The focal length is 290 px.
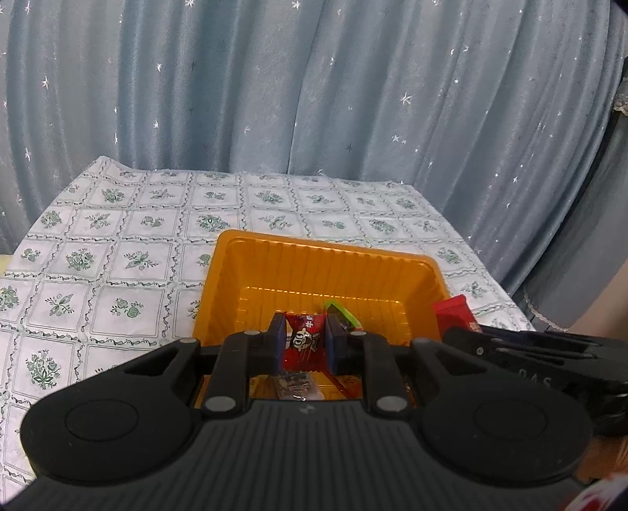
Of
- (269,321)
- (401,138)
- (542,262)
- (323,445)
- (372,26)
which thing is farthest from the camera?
(542,262)

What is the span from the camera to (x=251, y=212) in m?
0.480

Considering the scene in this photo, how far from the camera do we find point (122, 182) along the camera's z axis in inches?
19.09

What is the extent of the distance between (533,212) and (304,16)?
3.769 feet

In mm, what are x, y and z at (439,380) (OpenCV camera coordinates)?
(35, 35, 66)

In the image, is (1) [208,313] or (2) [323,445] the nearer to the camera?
(2) [323,445]

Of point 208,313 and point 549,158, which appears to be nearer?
point 208,313

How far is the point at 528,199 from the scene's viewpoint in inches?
37.60

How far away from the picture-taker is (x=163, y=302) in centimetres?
31.0

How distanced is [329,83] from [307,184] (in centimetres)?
22.5

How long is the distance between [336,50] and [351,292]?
464 mm

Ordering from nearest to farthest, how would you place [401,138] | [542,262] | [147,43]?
[147,43], [401,138], [542,262]

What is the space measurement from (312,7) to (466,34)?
44.3cm

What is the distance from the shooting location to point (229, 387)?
2.63 inches

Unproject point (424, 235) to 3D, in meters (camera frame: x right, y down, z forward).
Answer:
(0.229, -0.026, 0.533)

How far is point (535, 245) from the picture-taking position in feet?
3.424

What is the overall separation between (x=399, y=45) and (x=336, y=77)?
17.0 centimetres

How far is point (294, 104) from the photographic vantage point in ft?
1.800

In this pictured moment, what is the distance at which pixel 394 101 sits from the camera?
595mm

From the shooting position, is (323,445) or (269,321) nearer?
(323,445)

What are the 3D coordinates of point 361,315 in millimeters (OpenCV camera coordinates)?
(70, 82, 355)

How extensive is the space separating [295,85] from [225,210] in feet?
0.946

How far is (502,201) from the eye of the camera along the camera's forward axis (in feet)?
3.224
